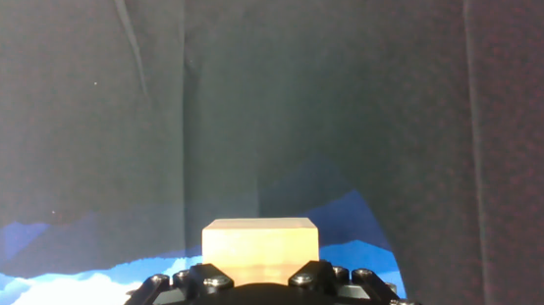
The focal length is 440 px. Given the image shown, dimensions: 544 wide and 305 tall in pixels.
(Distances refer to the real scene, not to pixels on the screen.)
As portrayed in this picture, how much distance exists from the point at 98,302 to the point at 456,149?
0.28 m

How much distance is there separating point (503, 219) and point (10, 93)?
0.37 metres

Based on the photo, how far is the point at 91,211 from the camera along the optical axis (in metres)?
0.32

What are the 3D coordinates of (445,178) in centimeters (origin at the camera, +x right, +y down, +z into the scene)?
(12.4, 1.9, 31.9)

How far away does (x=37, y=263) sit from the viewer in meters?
0.32

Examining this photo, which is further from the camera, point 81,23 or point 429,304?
point 81,23

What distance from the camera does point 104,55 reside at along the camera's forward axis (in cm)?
33.4

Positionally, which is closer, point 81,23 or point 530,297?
point 530,297

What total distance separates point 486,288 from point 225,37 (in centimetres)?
25.9

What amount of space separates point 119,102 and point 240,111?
0.09m

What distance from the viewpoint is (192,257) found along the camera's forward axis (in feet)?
1.05

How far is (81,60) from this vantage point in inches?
13.13

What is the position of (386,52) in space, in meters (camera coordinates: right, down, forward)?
(0.085, -0.074, 0.328)

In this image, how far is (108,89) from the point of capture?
0.33 metres

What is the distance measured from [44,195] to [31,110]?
0.212 ft

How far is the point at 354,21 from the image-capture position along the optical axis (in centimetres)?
33.1

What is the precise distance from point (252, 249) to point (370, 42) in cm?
22.0

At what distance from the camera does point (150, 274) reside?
0.32 meters

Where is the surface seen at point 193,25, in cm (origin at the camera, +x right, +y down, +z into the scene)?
(-5.9, -9.7, 33.4)

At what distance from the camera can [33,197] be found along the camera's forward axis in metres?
0.33
